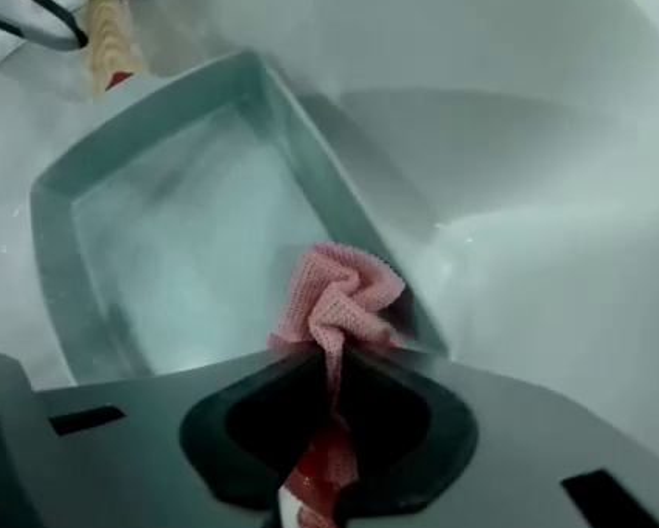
<question>How far into the scene is the point at (x=239, y=155), counting from the camera?</question>
<answer>0.129 metres</answer>
<question>Please report the distance between the lens and the grey rectangular pan near (x=169, y=234).</question>
<answer>0.124 metres</answer>
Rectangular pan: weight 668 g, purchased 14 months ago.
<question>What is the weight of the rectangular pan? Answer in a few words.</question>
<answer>668 g</answer>
<question>Does the point at (x=390, y=160) lie beyond 0.06 metres of the camera?</question>
<answer>yes</answer>
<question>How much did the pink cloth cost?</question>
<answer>Can't tell from the photo.</answer>
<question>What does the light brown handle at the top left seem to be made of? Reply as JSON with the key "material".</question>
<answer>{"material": "wood"}</answer>
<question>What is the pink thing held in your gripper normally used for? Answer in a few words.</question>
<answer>Wiping and cleaning things</answer>
<question>Depth of the point at (x=537, y=189) from the viewer?</question>
<answer>0.086 metres</answer>
